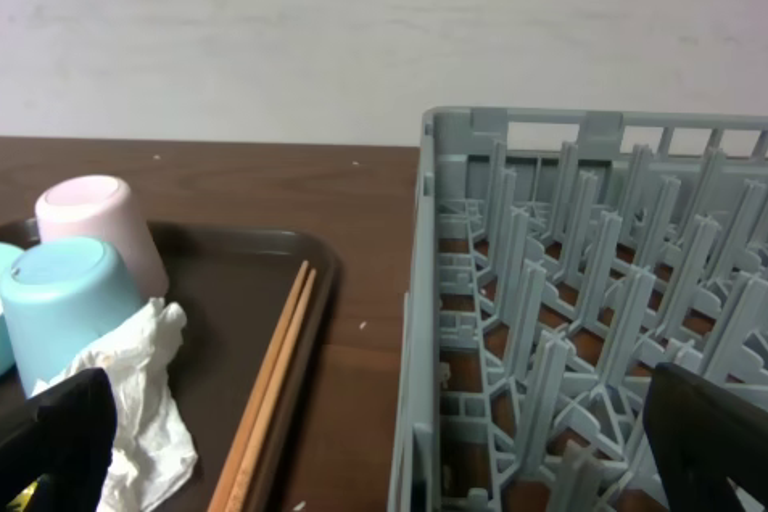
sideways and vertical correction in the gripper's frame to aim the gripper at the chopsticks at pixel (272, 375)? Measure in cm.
left: 6.3 cm and down: 13.5 cm
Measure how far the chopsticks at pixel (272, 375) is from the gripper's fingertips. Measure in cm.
22.1 cm
